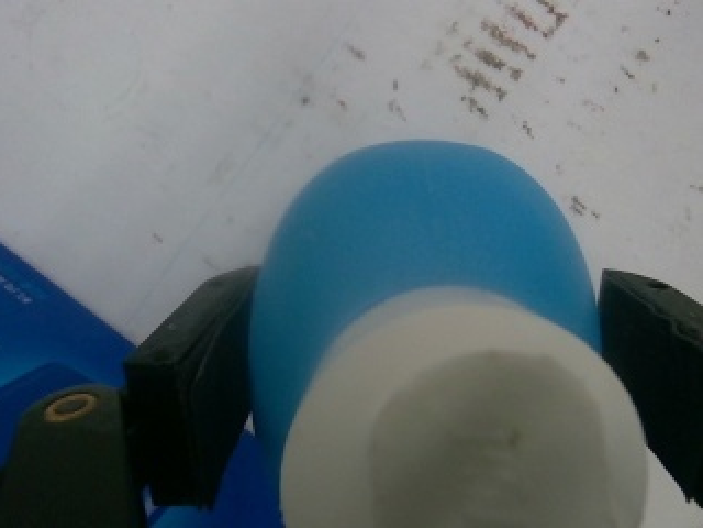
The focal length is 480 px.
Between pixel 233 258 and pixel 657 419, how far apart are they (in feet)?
0.615

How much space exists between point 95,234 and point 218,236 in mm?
58

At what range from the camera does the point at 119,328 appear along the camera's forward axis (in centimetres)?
23.5

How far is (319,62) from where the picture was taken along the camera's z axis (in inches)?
8.60

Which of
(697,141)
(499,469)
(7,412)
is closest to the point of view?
(499,469)

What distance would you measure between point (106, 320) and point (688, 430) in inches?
9.27

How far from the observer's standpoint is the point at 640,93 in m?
0.215

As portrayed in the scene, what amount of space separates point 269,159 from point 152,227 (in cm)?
6.3

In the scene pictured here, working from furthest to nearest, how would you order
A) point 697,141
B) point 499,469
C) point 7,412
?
point 697,141 → point 7,412 → point 499,469

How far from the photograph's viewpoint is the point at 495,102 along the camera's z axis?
0.217m

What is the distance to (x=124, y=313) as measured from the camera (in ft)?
0.767

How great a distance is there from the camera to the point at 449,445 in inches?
2.15

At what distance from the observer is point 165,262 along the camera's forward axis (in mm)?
231

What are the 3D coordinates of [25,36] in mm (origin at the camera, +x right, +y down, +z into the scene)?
(-146, -102, 223)

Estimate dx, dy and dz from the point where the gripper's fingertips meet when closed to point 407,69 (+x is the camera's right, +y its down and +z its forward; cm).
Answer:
(0.9, -9.7, 10.5)

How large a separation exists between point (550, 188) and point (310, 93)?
0.395 ft

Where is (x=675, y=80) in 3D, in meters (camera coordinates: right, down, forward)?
(0.153, -0.087, 0.213)

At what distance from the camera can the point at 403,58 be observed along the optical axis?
0.217 m

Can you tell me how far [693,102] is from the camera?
8.44 inches

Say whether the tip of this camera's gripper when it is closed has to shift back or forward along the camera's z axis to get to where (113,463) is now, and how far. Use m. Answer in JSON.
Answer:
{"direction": "back", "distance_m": 0.055}

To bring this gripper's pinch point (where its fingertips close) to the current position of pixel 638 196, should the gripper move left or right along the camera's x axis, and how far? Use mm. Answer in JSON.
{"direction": "right", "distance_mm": 121}

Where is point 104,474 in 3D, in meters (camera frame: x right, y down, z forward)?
(-0.028, 0.024, 0.056)

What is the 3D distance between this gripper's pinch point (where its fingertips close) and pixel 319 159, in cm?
12.8

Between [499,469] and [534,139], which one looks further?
[534,139]

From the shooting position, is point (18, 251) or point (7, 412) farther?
point (18, 251)

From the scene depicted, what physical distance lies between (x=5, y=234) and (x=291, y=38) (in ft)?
0.529
